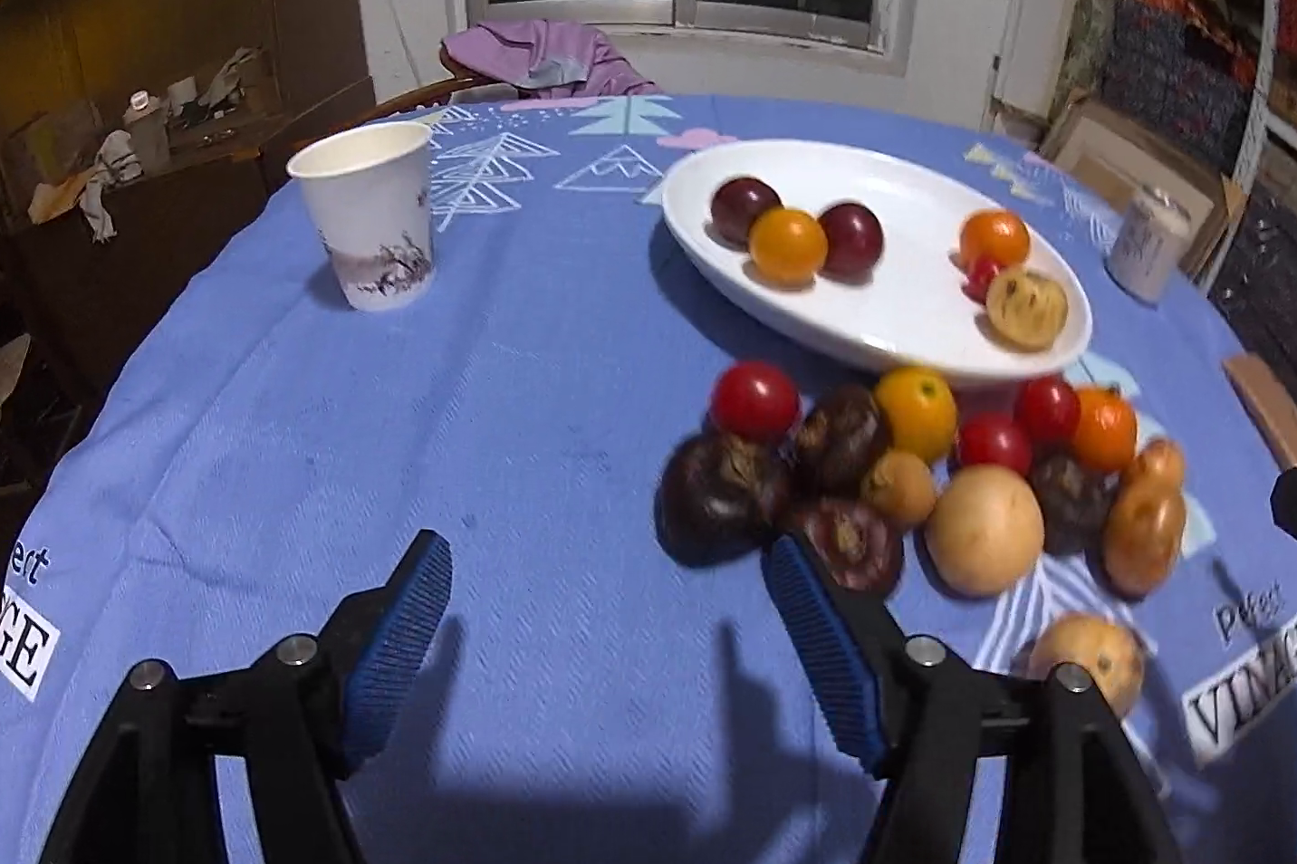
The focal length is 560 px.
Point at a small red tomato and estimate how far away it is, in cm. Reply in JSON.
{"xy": [756, 401], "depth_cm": 18.6}
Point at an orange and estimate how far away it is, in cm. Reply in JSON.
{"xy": [917, 405], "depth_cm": 17.1}
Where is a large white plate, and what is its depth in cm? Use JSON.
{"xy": [913, 311], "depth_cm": 25.4}
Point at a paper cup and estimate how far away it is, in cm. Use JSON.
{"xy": [364, 180], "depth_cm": 21.4}
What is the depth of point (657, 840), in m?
0.108
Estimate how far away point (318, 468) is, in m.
0.191
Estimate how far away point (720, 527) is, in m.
0.158
